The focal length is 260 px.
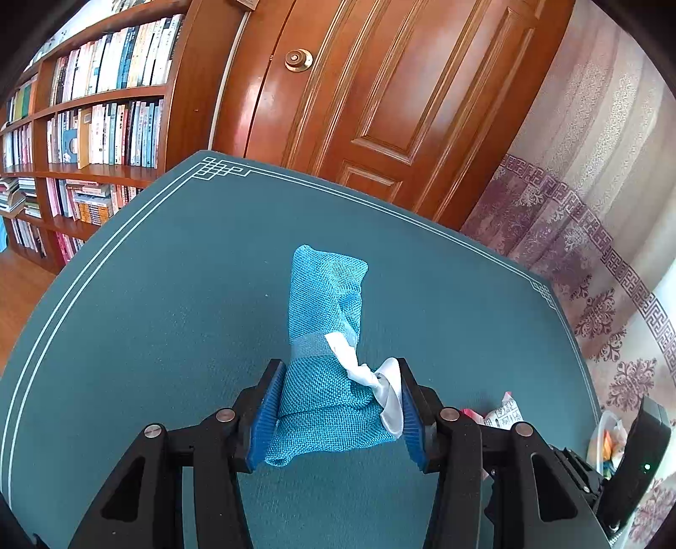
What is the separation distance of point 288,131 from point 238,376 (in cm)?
68.7

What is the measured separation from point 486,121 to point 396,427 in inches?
32.46

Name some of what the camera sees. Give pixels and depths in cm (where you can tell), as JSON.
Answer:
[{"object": "white ribbon", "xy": [366, 376], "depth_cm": 10.1}, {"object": "packet", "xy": [505, 411], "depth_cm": 17.1}, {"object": "teal table mat", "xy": [148, 295], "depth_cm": 16.2}, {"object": "blue mesh pouch", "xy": [326, 295]}]

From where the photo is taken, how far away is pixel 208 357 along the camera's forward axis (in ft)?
0.504

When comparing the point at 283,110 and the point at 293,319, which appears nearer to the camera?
the point at 293,319

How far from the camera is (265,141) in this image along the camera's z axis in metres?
0.627

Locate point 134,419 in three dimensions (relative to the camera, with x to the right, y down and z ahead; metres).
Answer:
(-0.124, 0.074, 0.107)

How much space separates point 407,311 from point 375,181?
0.588m

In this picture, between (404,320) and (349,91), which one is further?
(349,91)

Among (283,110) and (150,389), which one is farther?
(283,110)

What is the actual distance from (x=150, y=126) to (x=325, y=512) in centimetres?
83.1

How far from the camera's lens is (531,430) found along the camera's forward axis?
60 millimetres

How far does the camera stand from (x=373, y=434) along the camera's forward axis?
0.099m

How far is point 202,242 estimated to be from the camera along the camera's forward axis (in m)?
0.216

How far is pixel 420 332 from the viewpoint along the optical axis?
0.232m

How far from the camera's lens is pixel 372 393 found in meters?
0.101

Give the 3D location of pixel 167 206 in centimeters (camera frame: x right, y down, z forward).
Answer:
(-19.1, -10.0, 23.1)

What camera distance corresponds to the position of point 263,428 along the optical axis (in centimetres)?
7.9
